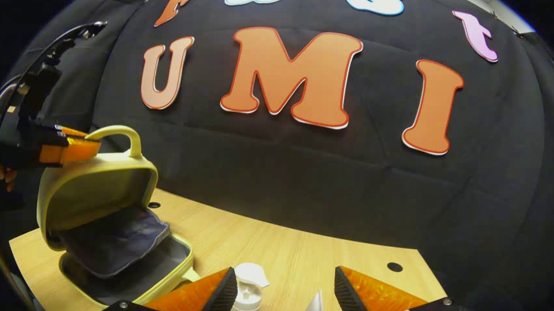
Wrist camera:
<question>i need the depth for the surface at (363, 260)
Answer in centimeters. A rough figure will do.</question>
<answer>Approx. 46 centimeters.</answer>
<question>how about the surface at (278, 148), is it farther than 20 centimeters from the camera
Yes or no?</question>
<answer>Yes.</answer>
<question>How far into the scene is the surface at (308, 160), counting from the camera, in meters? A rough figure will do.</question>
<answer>Approx. 0.55 meters.</answer>
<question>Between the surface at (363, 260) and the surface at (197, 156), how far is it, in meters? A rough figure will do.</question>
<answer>Approx. 0.62 meters.</answer>
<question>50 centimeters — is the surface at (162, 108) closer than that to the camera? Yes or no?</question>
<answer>No.</answer>
